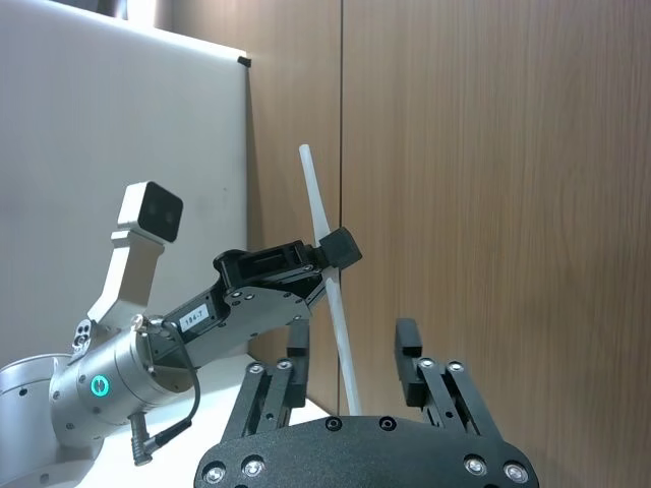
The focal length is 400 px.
Say whether the spot at (405, 208) is located less than 1100 mm from the camera that shot this. Return a boolean. -> True
How far from the camera would you say the spot at (420, 59) is? -> 470 mm
Is the spot at (626, 199) more than 600 mm from where the picture was taken? Return a boolean. -> False
Of the spot at (419, 244) and the spot at (595, 356), which sits deeper in the scene? -> The spot at (419, 244)
The spot at (593, 71) farther than the spot at (80, 456) by? -> 59 mm
